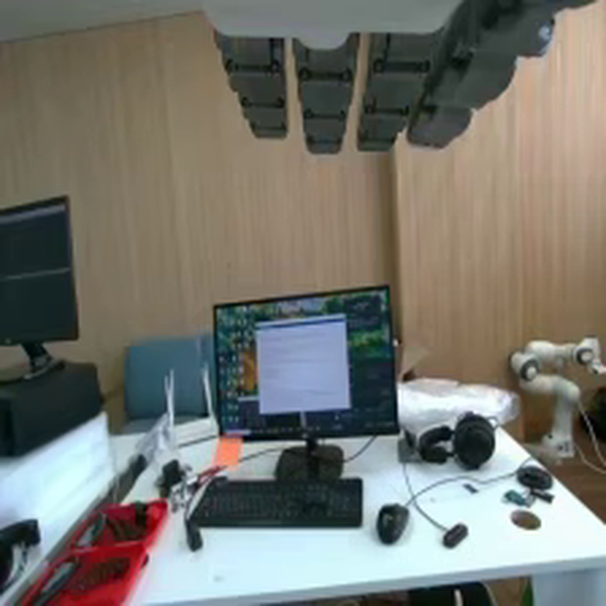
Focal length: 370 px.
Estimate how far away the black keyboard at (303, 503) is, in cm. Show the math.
Physical size ≈ 43.7 cm
Edge pixels: (198, 503), (361, 503)
Size in the image = 361 - 198 = 163 px
Distance from the camera = focal length * physical size / size in the image = 370 * 43.7 / 163 = 99.2 cm
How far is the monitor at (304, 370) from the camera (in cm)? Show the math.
Physical size ≈ 53.0 cm
Edge pixels: (217, 377), (392, 364)
Size in the image = sqrt((392 - 217)^2 + (377 - 364)^2) = 175 px
Distance from the camera = focal length * physical size / size in the image = 370 * 53.0 / 175 = 112.1 cm
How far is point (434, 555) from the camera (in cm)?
77.0
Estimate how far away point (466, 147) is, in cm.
257.9
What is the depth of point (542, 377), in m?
2.50
